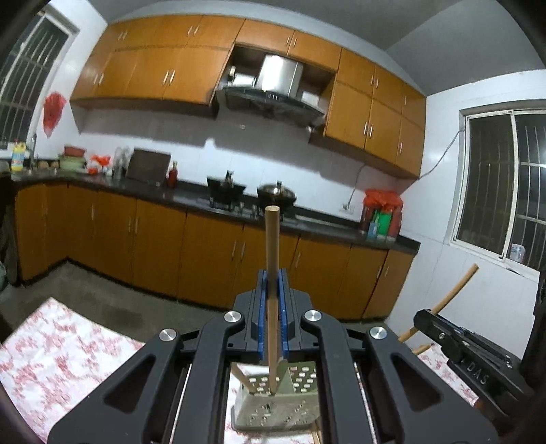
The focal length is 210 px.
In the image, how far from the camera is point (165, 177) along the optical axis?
5.474 feet

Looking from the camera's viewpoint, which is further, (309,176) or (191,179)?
(309,176)

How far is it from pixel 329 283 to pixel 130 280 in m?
1.509

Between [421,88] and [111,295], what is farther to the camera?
[421,88]

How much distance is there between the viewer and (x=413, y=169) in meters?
1.678

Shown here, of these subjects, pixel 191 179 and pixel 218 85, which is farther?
pixel 191 179

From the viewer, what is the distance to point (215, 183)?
1.450m

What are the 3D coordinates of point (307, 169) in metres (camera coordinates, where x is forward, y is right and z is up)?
(1.900, 0.323, 0.482)

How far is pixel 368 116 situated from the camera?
1519 millimetres

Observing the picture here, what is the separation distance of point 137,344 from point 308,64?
2.001 m

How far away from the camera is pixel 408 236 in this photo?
1.750m

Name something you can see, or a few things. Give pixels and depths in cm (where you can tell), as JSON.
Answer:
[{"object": "upright wooden stick", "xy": [272, 246]}, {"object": "holder", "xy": [273, 402], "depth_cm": 17.8}]

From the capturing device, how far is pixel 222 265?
135.8 centimetres

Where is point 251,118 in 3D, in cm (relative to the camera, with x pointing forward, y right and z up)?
(174.6, -18.9, 93.5)

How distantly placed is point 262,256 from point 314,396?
121.0cm

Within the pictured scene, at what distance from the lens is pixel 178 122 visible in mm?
1650

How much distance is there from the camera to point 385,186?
205.6 cm

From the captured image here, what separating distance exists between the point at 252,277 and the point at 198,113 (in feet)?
4.670
